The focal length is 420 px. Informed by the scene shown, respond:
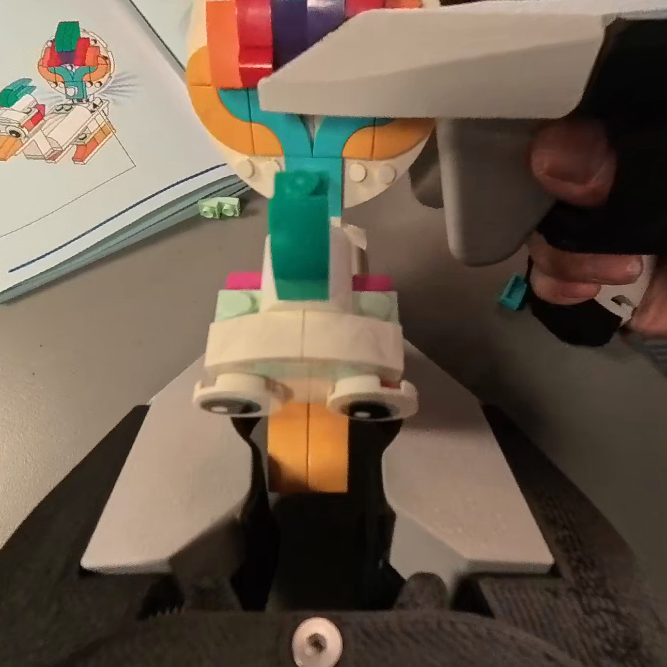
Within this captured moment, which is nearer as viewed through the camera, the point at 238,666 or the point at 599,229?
the point at 238,666

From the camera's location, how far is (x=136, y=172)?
0.176m

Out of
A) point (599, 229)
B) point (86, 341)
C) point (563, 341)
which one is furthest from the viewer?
point (563, 341)

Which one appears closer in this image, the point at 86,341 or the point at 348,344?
the point at 348,344

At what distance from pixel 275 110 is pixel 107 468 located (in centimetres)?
8.2

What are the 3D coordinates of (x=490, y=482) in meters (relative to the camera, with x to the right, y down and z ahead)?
(0.029, 0.028, 0.075)

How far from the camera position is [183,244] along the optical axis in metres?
0.177

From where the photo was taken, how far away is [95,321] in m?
0.158

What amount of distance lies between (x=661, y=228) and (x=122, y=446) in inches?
5.11

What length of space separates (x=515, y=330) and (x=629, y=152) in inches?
3.62

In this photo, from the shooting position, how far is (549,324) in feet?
0.566

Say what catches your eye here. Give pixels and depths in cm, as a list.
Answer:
- open booklet [41, 124]: 18.7 cm
- lego bird [304, 339]: 6.4 cm

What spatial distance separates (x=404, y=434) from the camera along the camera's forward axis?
0.280ft

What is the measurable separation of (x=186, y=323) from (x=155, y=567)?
4.50 inches

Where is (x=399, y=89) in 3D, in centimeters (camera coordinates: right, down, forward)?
(1.3, -4.8, 8.8)

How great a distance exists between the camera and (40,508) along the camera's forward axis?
2.65 inches

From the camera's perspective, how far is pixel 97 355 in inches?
6.02

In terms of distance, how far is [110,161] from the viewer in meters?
0.178
